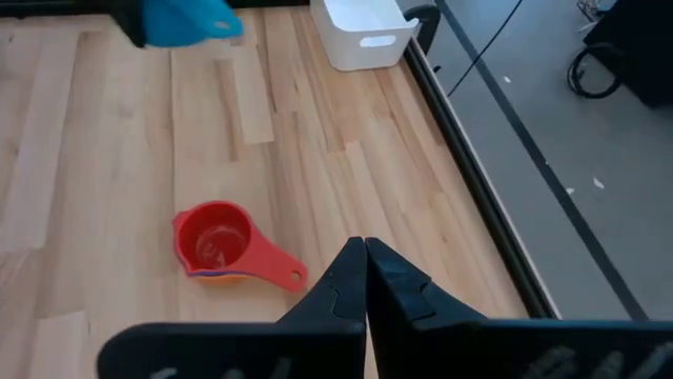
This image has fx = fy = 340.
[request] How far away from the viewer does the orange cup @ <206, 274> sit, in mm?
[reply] roughly 325 mm
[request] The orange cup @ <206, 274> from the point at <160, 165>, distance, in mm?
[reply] roughly 192 mm
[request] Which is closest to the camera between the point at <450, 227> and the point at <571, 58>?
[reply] the point at <450, 227>
